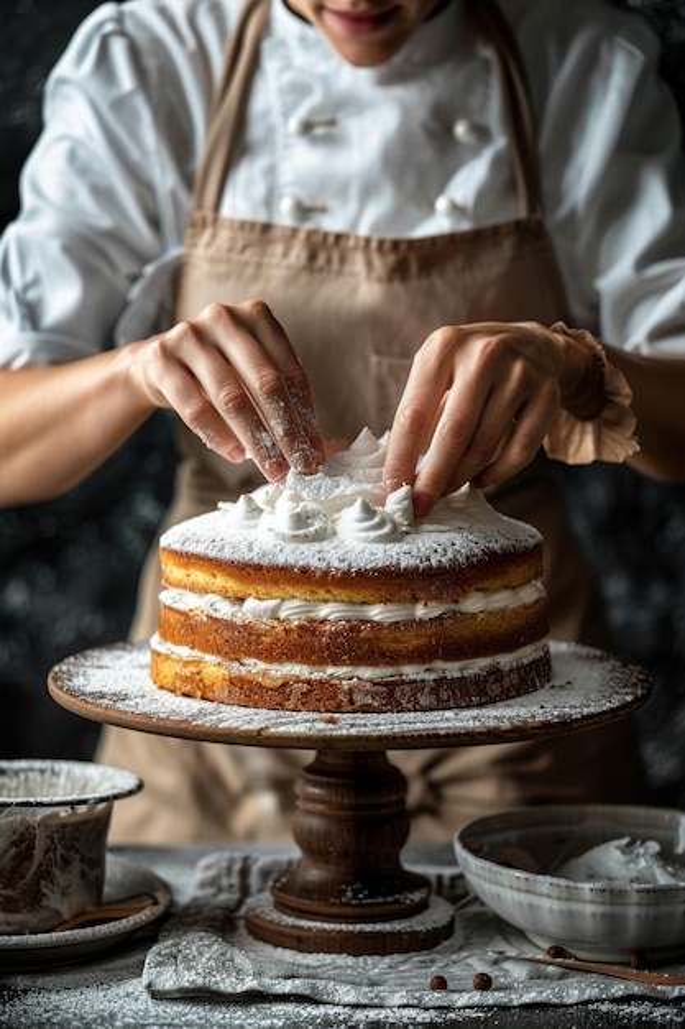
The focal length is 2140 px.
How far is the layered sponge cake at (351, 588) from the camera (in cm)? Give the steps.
Edge pixels: (160, 571), (542, 571)
Physical size: about 19.4 cm
Size in pixels = 542 - 160 = 382 px
Distance from the camera = focal length * physical size / size in pixels = 2140 * 19.4 / 382 = 108.7 cm
